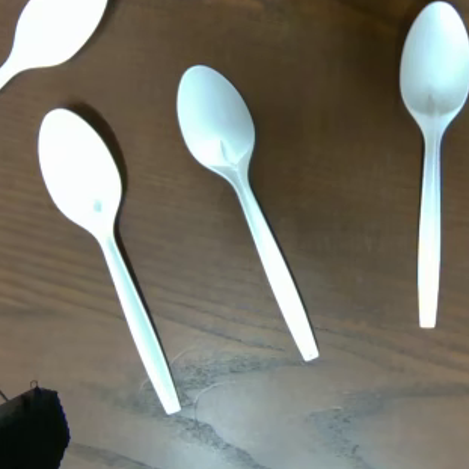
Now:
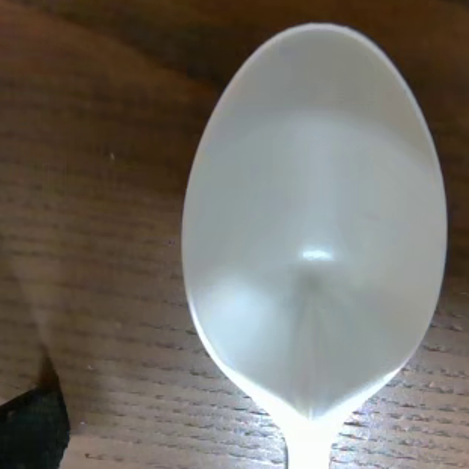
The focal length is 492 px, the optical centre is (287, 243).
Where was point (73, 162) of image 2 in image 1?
[362, 53]
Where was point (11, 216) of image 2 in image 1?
[340, 68]
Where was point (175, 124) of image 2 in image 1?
[392, 43]
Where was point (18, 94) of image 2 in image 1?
[351, 34]
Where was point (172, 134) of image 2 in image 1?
[391, 46]
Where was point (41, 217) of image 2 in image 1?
[349, 69]
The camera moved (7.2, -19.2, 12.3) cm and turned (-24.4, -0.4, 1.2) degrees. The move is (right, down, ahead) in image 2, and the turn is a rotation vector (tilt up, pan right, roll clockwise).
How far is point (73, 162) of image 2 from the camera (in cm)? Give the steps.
Same point in image 1: (362, 53)
Lens distortion: small
With the camera's turn undone = (362, 53) rotated by (24.4, 0.4, -1.2) degrees = (383, -261)
Parallax in y = -261 - 162 = -423 px
Pixels from centre = -261 - 243 = -504 px
Depth = (focal length * move down - pixels from centre * move ahead) / parallax = (492 * (-19.2) - (-504) * 12.3) / (-423) = (-9446.4 - (-6199.2)) / (-423) = -3247.2 / (-423) = 7.7 cm
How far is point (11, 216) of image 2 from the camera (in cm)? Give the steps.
Same point in image 1: (340, 68)
Lens distortion: small
With the camera's turn undone = (340, 68) rotated by (24.4, 0.4, -1.2) degrees = (353, -234)
Parallax in y = -234 - 216 = -450 px
Pixels from centre = -234 - 243 = -477 px
Depth = (focal length * move down - pixels from centre * move ahead) / parallax = (492 * (-19.2) - (-477) * 12.3) / (-450) = (-9446.4 - (-5867.1)) / (-450) = -3579.3 / (-450) = 8.0 cm
